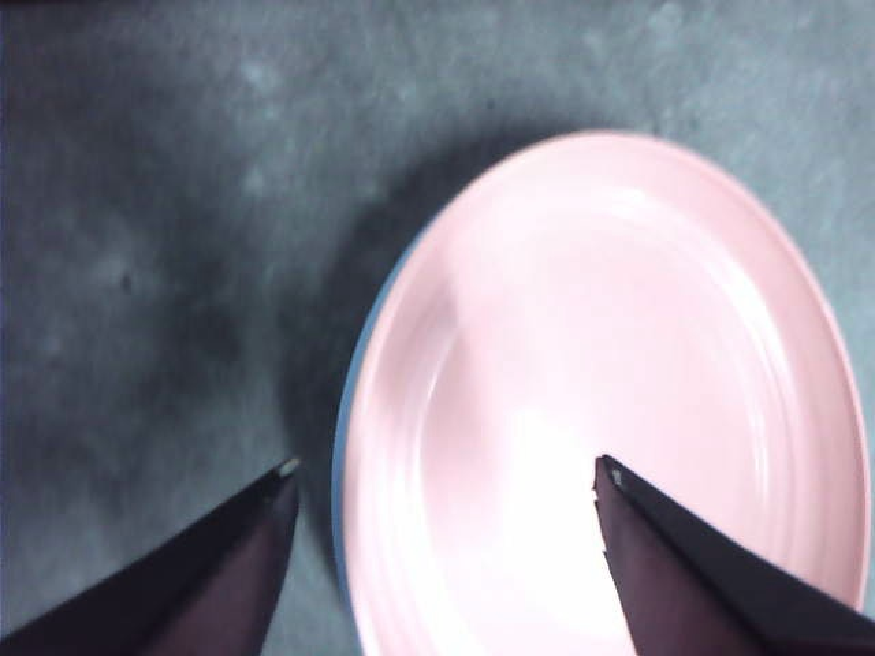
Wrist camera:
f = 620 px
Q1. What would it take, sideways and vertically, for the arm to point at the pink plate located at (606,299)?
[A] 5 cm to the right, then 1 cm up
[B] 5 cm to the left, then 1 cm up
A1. [A] 5 cm to the right, then 1 cm up

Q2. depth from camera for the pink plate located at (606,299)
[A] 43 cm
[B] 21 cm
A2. [B] 21 cm

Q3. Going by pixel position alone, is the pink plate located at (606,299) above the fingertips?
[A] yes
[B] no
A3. [A] yes

